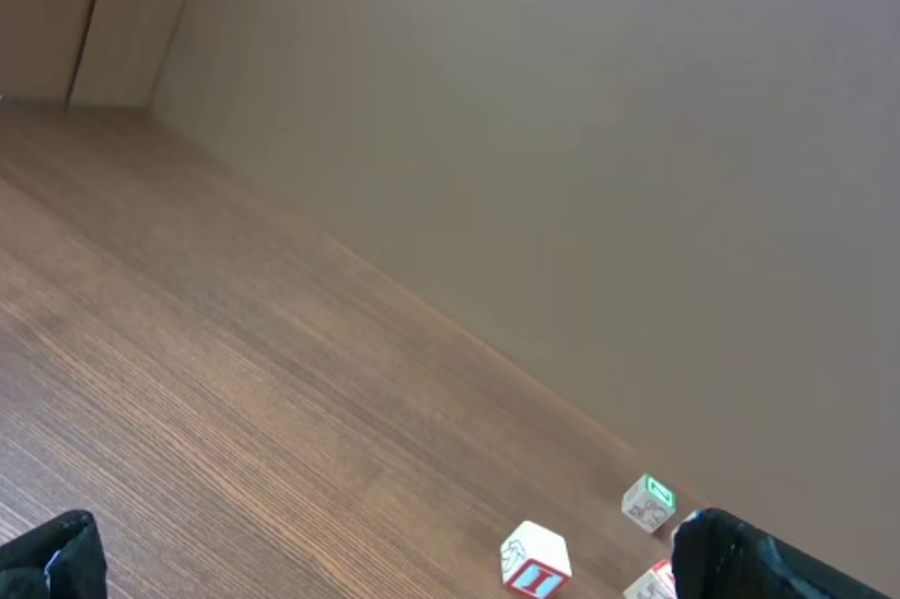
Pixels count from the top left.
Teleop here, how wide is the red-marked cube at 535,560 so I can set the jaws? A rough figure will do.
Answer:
Roughly 4 cm.
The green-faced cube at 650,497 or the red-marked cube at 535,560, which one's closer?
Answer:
The red-marked cube.
